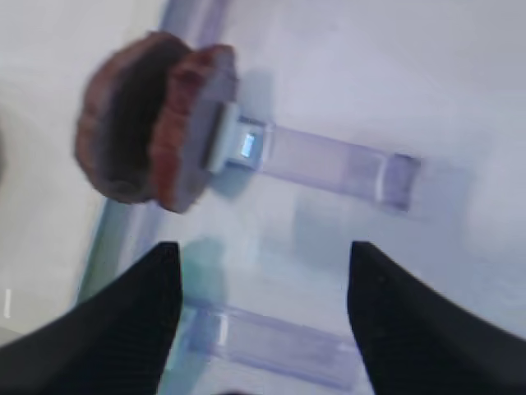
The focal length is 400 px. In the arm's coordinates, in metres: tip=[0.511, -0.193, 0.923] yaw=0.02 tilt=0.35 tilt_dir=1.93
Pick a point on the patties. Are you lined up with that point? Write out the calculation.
Patties: pixel (157, 127)
Where the gripper would land: (288, 213)
Error right in the picture ≈ -0.050 m
Error up in the picture ≈ 0.047 m
Picture right, in the arm's axes = (cos(yaw), sin(yaw)) = (cos(0.02), sin(0.02)) = (1.000, 0.020)
Picture up, in the arm's axes = (-sin(yaw), cos(yaw)) = (-0.020, 1.000)
Move = error right × picture right + error up × picture up = -0.050 × (1.000, 0.020) + 0.047 × (-0.020, 1.000) = (-0.051, 0.046) m
New position = tip + move = (0.511, -0.193) + (-0.051, 0.046) = (0.460, -0.147) m
Distance to move = √((-0.051)² + 0.046²) = 0.069 m
Lined up (within 0.02 m)? 0.069 ≥ 0.02, so no
